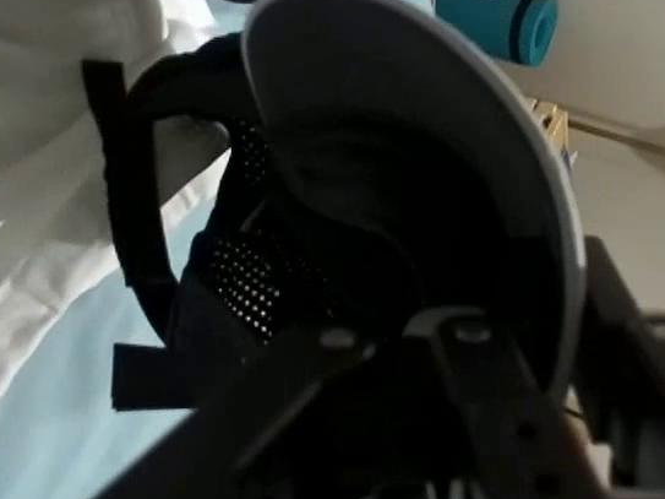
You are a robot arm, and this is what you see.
Distance from camera to the point at (663,292): does it exceed 3400mm?
Answer: No.
The point at (608,159) and the point at (94,321): which is further from the camera? Answer in a sentence.
Answer: Ranking the point at (608,159) and the point at (94,321) by depth, the farther comes out as the point at (608,159).
Is the point at (644,272) less than 4000mm out from the lens?
Answer: Yes.
